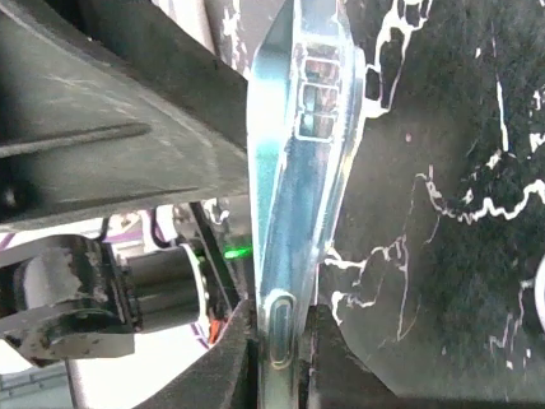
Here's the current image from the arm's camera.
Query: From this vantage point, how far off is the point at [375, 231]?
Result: The point at [375, 231] sits 20.3 centimetres from the camera.
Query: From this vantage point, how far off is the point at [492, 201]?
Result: The point at [492, 201] sits 14.5 centimetres from the camera.
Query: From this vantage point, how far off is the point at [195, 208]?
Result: The point at [195, 208] sits 46.1 centimetres from the camera.
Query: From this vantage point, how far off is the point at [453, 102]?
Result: The point at [453, 102] sits 15.3 centimetres from the camera.
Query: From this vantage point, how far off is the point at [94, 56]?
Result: The point at [94, 56] sits 15.6 centimetres from the camera.
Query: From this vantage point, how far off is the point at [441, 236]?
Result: The point at [441, 236] sits 16.7 centimetres from the camera.
